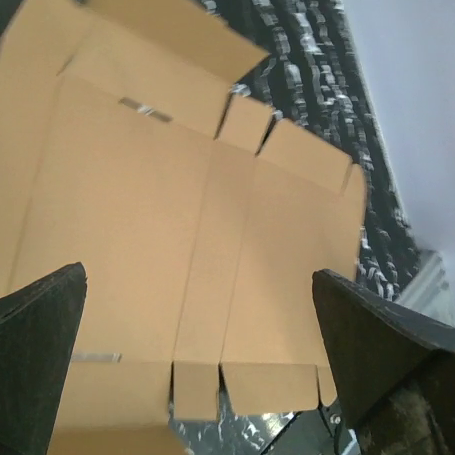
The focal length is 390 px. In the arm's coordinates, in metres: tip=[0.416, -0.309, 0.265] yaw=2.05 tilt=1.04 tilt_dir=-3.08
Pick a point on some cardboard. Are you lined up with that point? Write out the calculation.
Cardboard: pixel (114, 161)
Where the gripper would land if it went straight down: (45, 252)
Gap right in the image ≈ 0.061 m
Gap up in the image ≈ 0.090 m
Image right, in the arm's axes = (cos(yaw), sin(yaw)) = (cos(2.05), sin(2.05)) = (-0.461, 0.887)
Image up, in the arm's axes = (-sin(yaw), cos(yaw)) = (-0.887, -0.461)
Move = gap right × image right + gap up × image up = 0.061 × (-0.461, 0.887) + 0.090 × (-0.887, -0.461) = (-0.108, 0.013) m
New position = tip + move = (0.416, -0.309) + (-0.108, 0.013) = (0.308, -0.296) m
Distance to move = √((-0.108)² + 0.013²) = 0.109 m
Lined up (within 0.02 m)? 0.109 ≥ 0.02, so no
